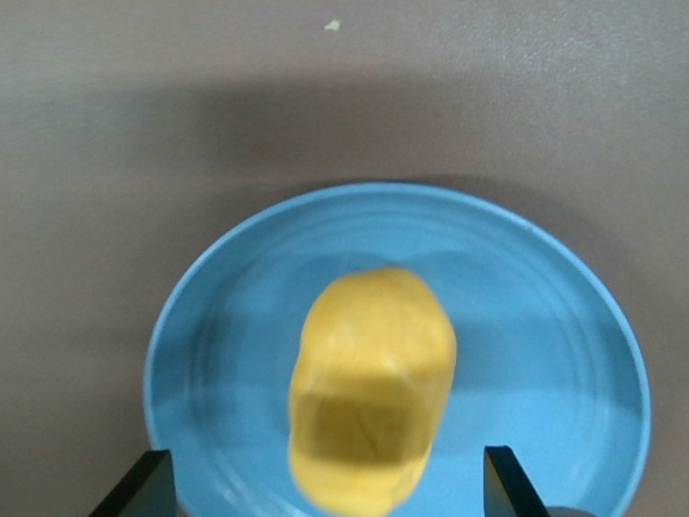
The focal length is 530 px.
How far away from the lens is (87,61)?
207mm

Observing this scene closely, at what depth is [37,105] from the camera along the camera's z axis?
0.215 m

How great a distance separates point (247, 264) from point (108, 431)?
0.123 metres

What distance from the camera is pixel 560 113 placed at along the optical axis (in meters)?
0.186

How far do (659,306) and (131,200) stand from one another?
0.710 ft

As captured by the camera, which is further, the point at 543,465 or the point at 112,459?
the point at 112,459

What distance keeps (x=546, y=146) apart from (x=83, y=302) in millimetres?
205

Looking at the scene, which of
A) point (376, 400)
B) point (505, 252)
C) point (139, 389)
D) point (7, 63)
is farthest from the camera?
point (139, 389)

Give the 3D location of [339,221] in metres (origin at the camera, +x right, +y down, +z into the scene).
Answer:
(-0.002, -0.014, 0.197)

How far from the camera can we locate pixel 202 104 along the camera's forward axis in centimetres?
20.5

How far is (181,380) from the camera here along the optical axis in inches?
8.85

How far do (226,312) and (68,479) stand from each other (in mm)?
140

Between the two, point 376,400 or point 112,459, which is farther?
point 112,459

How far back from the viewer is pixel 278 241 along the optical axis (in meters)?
0.202

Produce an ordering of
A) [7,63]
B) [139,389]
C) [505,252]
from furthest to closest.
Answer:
[139,389], [7,63], [505,252]

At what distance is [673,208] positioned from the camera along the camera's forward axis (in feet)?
0.622

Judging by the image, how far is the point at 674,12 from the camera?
0.172m

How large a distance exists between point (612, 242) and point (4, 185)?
0.816ft

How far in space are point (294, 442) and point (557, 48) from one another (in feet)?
0.544

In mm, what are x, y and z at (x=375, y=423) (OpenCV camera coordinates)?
(10, 54, 172)

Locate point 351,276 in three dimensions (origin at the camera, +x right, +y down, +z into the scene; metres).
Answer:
(0.003, 0.007, 0.186)

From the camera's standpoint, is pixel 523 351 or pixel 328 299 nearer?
pixel 328 299

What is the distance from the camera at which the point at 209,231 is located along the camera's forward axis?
21.9cm
